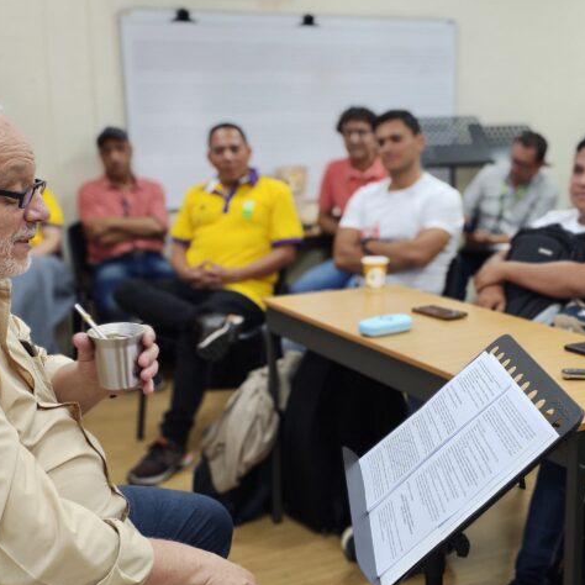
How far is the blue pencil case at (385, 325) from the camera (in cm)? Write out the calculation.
Endpoints: (357, 330), (413, 320)
Actual size ≈ 14.7 cm
Size in the image = sqrt((413 - 357)^2 + (330 - 320)^2) = 57 px
Focal length ≈ 900 px
Depth = focal length * actual size / size in the image = 900 * 14.7 / 57 = 232.1 cm
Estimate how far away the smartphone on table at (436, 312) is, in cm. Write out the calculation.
Endpoints: (414, 307), (463, 318)
Actual size ≈ 14.4 cm
Size in the image = sqrt((463 - 414)^2 + (318 - 307)^2) = 50 px
Depth = focal length * actual size / size in the image = 900 * 14.4 / 50 = 259.2 cm
